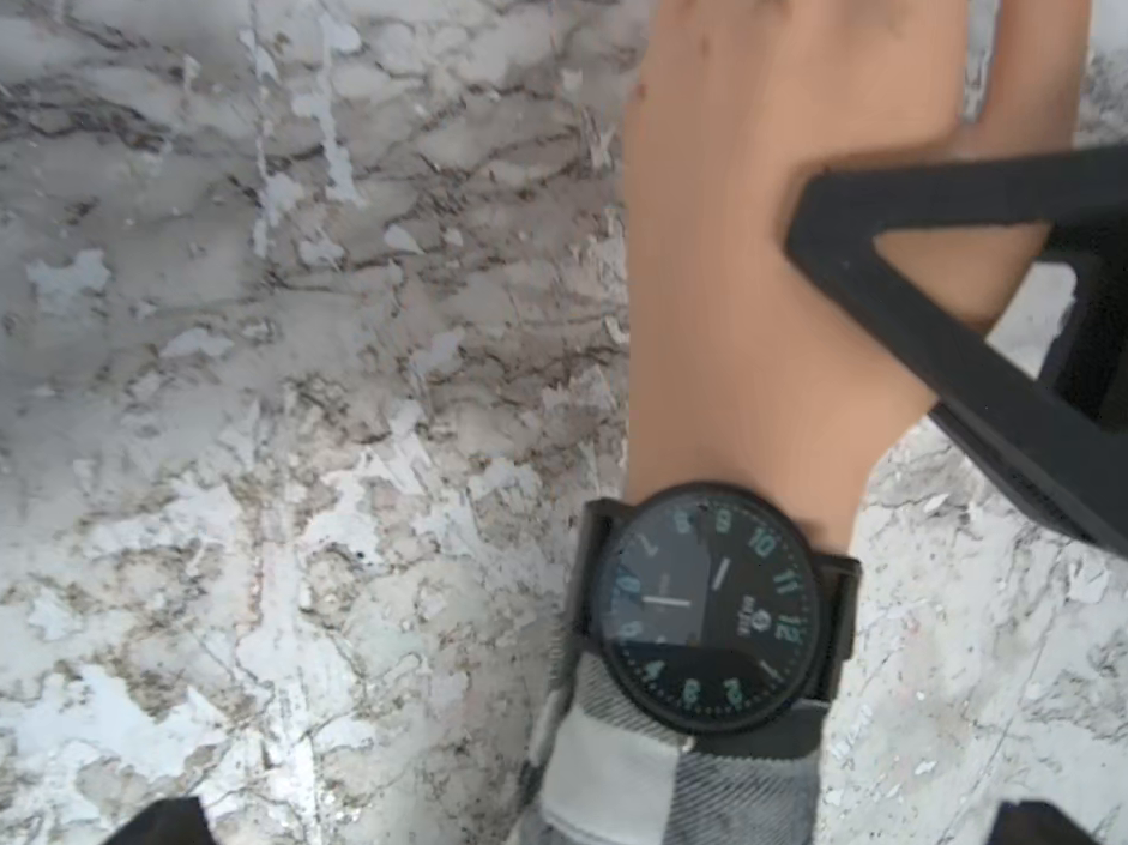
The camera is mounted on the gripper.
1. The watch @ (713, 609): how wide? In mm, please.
Approximately 51 mm
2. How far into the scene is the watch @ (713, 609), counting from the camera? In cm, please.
Approximately 14.3 cm
